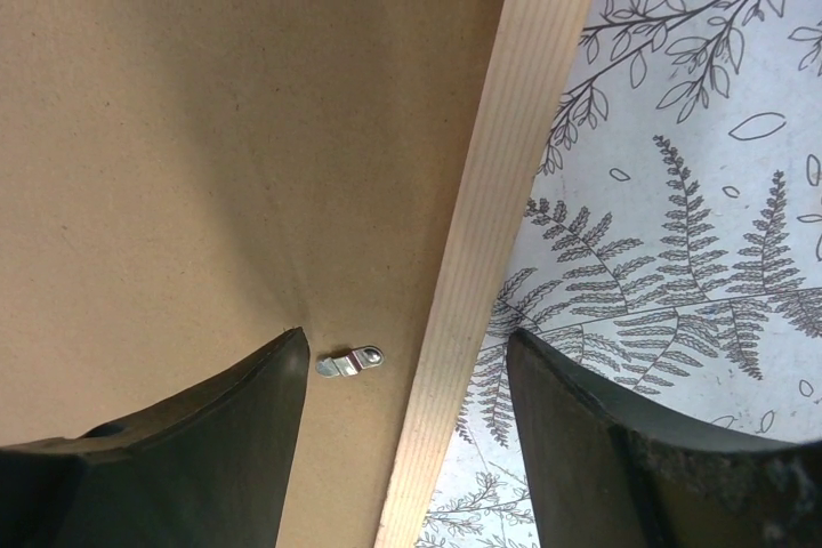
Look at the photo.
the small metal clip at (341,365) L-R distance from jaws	Left: 2.1 centimeters
